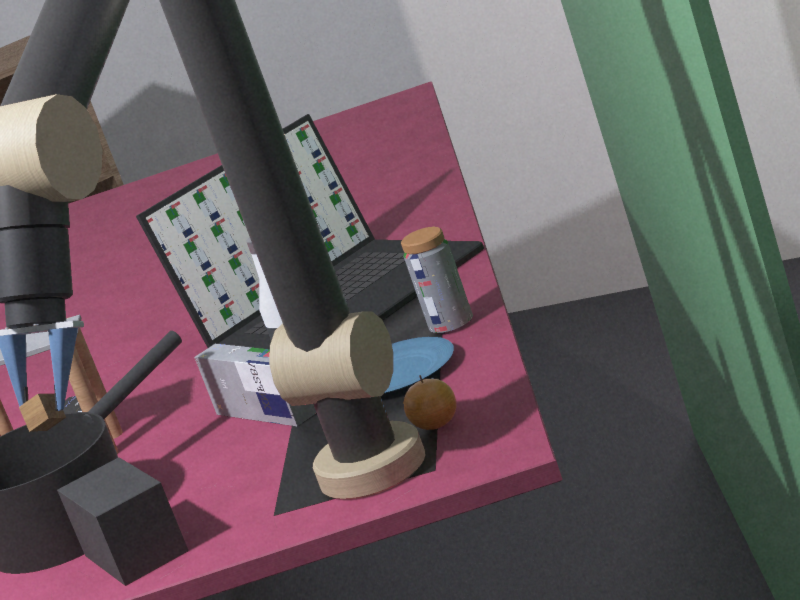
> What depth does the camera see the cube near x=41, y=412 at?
Around 1.97 meters
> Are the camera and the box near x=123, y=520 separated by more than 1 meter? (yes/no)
Yes
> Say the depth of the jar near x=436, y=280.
Around 2.81 meters
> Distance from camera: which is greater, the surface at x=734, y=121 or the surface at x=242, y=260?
The surface at x=242, y=260
